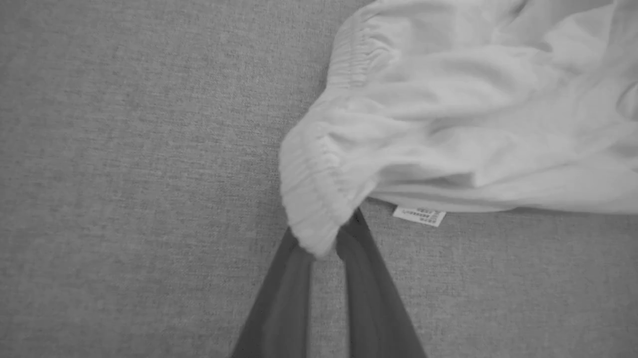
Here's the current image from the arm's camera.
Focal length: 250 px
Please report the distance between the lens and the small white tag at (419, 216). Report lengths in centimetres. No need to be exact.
13

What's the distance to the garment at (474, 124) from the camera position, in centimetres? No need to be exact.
13

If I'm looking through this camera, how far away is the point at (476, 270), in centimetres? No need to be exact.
13

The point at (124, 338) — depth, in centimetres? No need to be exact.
9

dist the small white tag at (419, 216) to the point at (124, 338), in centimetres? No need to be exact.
14

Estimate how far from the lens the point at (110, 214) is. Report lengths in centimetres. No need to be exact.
10

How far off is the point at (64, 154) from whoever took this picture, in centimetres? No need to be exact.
11

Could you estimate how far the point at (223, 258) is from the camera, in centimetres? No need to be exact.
11

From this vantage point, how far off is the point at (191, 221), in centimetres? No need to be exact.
11

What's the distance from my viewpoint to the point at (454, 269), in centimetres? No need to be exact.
13

